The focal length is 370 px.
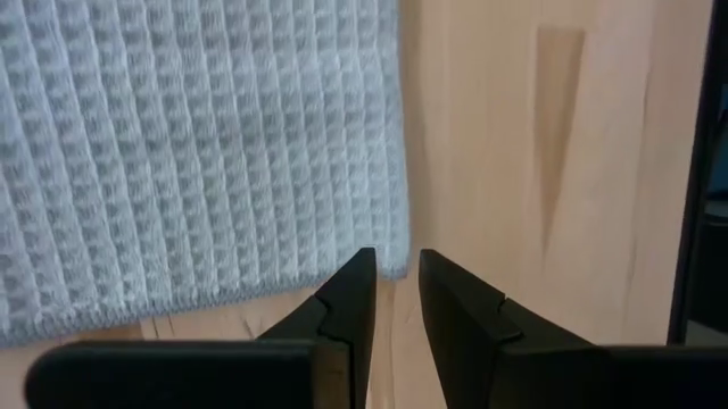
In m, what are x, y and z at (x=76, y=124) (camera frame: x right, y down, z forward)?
(-0.088, -0.026, 0.111)

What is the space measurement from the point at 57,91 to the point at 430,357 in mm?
180

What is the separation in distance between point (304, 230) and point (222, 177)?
36mm

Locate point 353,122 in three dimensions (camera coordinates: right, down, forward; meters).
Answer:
(-0.005, -0.034, 0.143)

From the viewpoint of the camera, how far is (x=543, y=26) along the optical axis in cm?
17.0

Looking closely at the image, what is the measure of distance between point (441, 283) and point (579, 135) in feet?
0.51

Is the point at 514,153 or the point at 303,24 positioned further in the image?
the point at 514,153

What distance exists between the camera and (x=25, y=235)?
0.367 ft

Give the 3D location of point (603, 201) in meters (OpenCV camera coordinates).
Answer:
(0.134, -0.004, 0.208)

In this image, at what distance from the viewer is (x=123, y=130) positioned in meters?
0.12

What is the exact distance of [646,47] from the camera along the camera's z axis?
19.8cm

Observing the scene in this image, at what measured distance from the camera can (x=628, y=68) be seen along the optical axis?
19.5 cm

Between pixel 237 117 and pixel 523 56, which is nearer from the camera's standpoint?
pixel 237 117

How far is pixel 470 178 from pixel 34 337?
0.17m

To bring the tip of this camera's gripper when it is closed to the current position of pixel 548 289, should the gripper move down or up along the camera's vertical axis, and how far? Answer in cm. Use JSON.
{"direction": "down", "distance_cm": 2.6}

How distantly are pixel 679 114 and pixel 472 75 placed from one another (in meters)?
0.15

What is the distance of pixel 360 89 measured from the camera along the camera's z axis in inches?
5.55

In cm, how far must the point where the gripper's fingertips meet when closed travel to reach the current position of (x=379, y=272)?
5.3

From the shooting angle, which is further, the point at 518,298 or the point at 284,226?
the point at 518,298

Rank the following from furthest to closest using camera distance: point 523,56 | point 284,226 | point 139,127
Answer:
point 523,56
point 284,226
point 139,127

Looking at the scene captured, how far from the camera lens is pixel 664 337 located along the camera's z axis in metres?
0.26

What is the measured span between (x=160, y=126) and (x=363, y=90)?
0.07m

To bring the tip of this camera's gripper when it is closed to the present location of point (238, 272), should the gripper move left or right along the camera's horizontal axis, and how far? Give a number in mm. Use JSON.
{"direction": "left", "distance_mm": 58}

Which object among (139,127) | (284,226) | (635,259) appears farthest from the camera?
(635,259)

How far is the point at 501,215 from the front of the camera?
7.16 inches

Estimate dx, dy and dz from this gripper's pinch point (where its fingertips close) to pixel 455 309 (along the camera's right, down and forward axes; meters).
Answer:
(0.008, 0.001, -0.035)

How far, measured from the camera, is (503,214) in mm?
182
